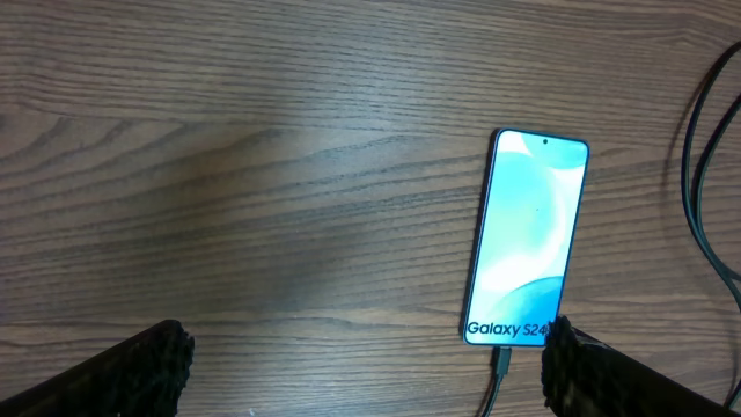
max dimension of the phone: 15.6 cm
the phone depth estimate: 26.6 cm
